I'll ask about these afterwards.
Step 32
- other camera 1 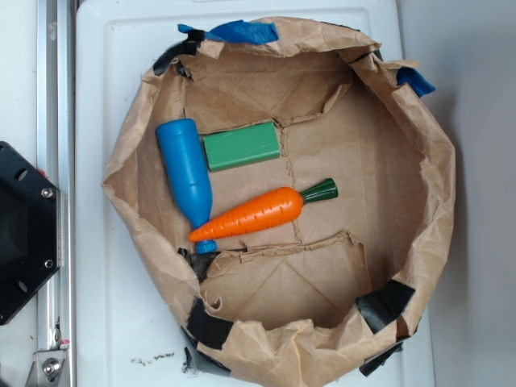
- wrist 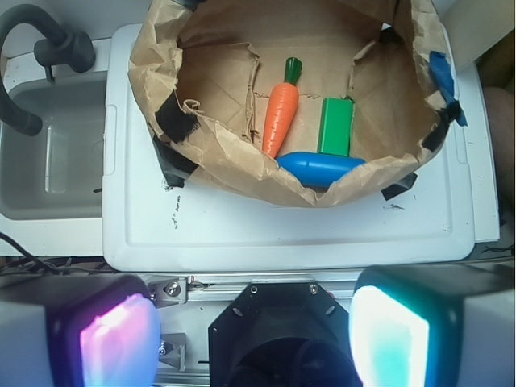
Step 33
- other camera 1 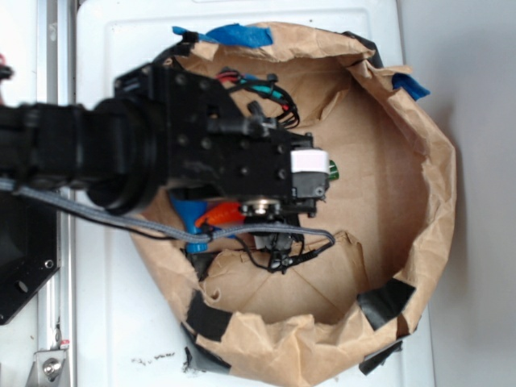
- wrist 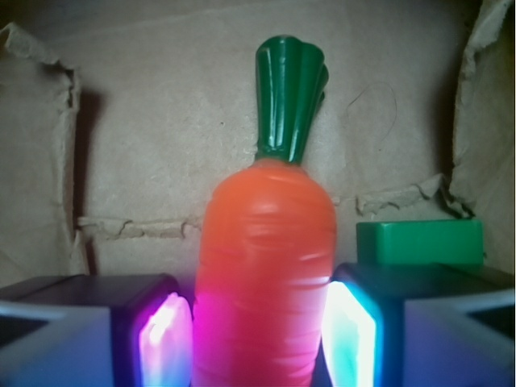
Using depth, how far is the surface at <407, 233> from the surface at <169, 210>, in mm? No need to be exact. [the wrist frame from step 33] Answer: 59
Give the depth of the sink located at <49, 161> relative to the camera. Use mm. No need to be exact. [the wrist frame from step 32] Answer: 379
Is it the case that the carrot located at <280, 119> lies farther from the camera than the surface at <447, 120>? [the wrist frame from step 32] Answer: Yes.
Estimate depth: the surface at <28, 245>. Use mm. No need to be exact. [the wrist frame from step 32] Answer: 315
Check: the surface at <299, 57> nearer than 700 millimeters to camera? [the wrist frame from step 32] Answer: Yes.
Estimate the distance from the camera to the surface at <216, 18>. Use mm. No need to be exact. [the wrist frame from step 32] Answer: 282
